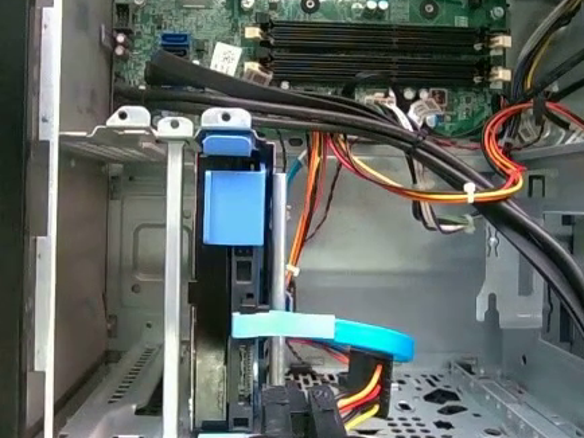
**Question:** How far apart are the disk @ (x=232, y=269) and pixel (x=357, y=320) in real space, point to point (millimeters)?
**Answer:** 179mm

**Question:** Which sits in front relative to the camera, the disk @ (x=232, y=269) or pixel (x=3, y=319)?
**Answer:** pixel (x=3, y=319)

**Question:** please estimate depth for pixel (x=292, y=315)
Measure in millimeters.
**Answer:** 183mm

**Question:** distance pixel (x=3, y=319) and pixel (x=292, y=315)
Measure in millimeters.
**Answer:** 93mm

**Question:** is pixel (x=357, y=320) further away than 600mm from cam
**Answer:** no

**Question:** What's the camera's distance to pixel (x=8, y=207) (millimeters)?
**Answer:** 164mm

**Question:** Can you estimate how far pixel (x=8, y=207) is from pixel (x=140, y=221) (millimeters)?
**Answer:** 173mm

